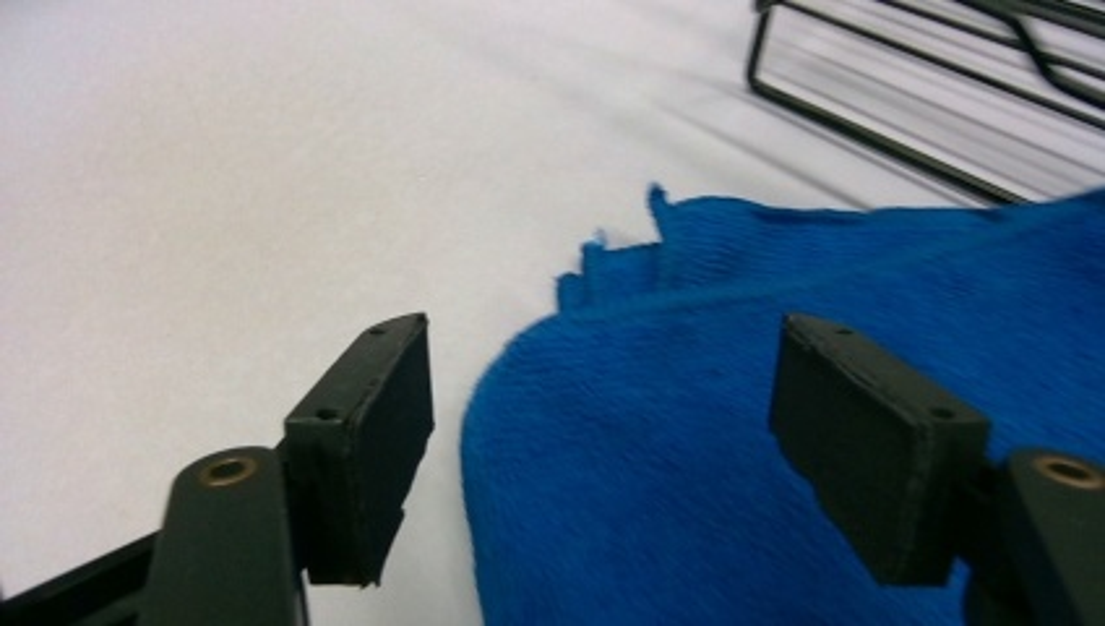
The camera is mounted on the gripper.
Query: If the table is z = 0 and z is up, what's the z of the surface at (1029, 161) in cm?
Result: 0.0
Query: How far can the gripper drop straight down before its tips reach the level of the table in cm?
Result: 3.4
